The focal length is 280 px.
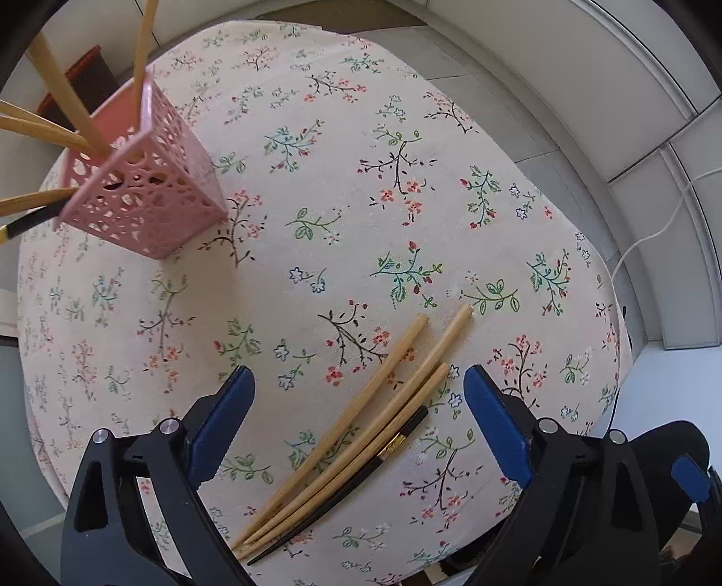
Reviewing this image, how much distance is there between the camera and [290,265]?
169mm

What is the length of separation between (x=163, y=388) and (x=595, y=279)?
0.352 m

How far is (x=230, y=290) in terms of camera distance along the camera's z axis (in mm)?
166

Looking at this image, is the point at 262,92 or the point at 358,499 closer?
the point at 358,499

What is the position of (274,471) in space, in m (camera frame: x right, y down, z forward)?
(-0.057, 0.115, 0.148)

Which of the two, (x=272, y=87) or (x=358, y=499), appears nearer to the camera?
(x=358, y=499)

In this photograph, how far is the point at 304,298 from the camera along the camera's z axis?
166 millimetres

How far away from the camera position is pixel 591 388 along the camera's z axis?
161mm

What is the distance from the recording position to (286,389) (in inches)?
6.22

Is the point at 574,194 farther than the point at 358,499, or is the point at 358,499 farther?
the point at 574,194

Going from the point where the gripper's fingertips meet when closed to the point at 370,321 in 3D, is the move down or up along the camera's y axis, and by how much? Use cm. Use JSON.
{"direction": "up", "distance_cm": 1.9}

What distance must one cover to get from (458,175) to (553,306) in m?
0.121

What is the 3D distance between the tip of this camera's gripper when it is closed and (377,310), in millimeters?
46

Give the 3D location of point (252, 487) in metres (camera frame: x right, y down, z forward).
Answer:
(-0.074, 0.130, 0.145)

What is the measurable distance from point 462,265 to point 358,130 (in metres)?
0.127

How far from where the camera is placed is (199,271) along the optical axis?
0.550ft

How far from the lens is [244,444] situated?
151mm

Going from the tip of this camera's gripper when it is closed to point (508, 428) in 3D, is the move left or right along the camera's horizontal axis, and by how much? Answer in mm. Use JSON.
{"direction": "right", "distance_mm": 49}

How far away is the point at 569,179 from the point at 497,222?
569 mm

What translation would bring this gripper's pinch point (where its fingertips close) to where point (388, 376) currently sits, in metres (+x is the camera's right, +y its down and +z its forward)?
(0.016, 0.014, 0.031)

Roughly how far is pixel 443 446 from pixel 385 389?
56mm

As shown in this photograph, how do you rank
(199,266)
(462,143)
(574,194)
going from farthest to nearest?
(574,194) > (462,143) > (199,266)

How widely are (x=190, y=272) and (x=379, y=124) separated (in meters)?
0.179

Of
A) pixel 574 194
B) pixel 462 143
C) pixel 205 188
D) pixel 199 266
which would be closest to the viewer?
pixel 205 188

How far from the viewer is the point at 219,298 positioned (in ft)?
0.541

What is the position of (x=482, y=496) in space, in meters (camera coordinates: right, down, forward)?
(0.087, 0.145, 0.148)

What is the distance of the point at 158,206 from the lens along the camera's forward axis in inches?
4.76
